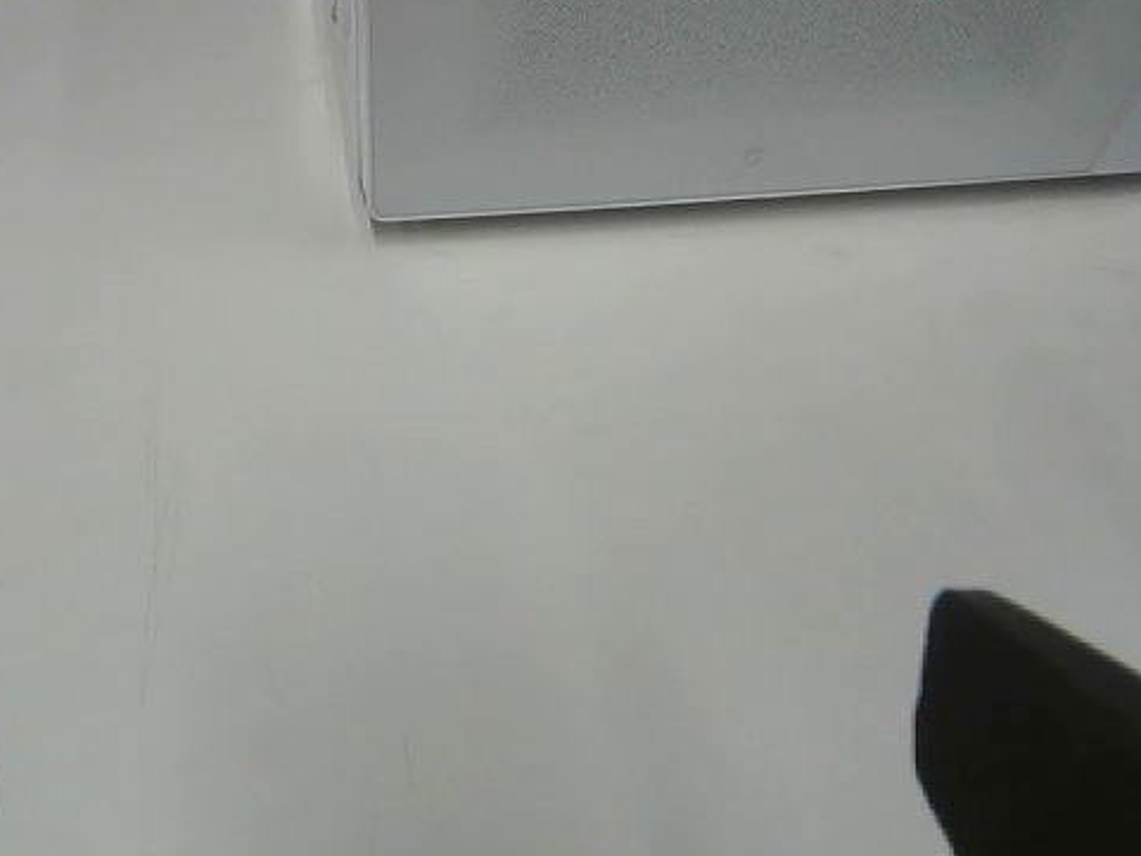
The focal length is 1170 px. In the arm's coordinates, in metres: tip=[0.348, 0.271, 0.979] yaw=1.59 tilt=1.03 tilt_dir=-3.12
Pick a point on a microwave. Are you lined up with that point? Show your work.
Microwave: pixel (551, 50)
Spot straight below the gripper: below the picture
Offset right in the picture: about 0.041 m
Offset up in the picture: about 0.342 m
Picture right, in the arm's axes = (cos(yaw), sin(yaw)) = (cos(1.59), sin(1.59)) = (-0.019, 1.000)
Picture up, in the arm's axes = (-sin(yaw), cos(yaw)) = (-1.000, -0.019)
Move = offset right * picture right + offset up * picture up = 0.041 * (-0.019, 1.000) + 0.342 * (-1.000, -0.019) = (-0.343, 0.035) m
Target = tip + move = (0.348, 0.271) + (-0.343, 0.035) = (0.005, 0.306) m
Distance to move = sqrt((-0.343)^2 + 0.035^2) = 0.345 m
Lined up (within 0.02 m)? 0.345 >= 0.02, so no
